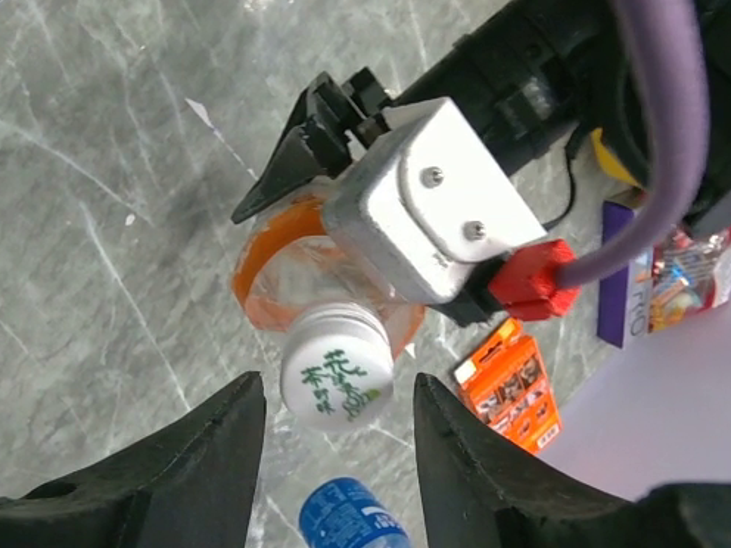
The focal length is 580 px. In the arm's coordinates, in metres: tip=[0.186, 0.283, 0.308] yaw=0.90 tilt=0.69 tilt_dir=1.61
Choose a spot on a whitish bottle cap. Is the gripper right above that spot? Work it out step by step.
Whitish bottle cap: at (338, 363)
Spot straight below the gripper: (335, 385)
Error right in the picture: about 0.000 m
Error up in the picture: about 0.006 m
Picture right, in the arm's axes = (cos(yaw), sin(yaw)) = (cos(0.90), sin(0.90)) = (0.622, 0.783)
Picture up, in the arm's axes = (-sin(yaw), cos(yaw)) = (-0.783, 0.622)
Move = error right * picture right + error up * picture up = 0.000 * (0.622, 0.783) + 0.006 * (-0.783, 0.622) = (-0.005, 0.004) m
Target = tip + move = (0.186, 0.283) + (-0.005, 0.004) = (0.181, 0.287) m
Length of the move = sqrt((-0.005)^2 + 0.004^2) = 0.006 m
Lined up (within 0.02 m)? 0.006 < 0.02, so yes
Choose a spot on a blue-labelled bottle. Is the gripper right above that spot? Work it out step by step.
Blue-labelled bottle: at (357, 539)
Spot straight below the gripper: (335, 385)
Error right in the picture: about 0.091 m
Error up in the picture: about -0.233 m
Picture right, in the arm's axes = (cos(yaw), sin(yaw)) = (cos(0.90), sin(0.90)) = (0.622, 0.783)
Picture up, in the arm's axes = (-sin(yaw), cos(yaw)) = (-0.783, 0.622)
Move = error right * picture right + error up * picture up = 0.091 * (0.622, 0.783) + (-0.233) * (-0.783, 0.622) = (0.239, -0.074) m
Target = tip + move = (0.186, 0.283) + (0.239, -0.074) = (0.425, 0.209) m
Length of the move = sqrt(0.239^2 + (-0.074)^2) = 0.250 m
Lined up (within 0.02 m)? 0.250 >= 0.02, so no
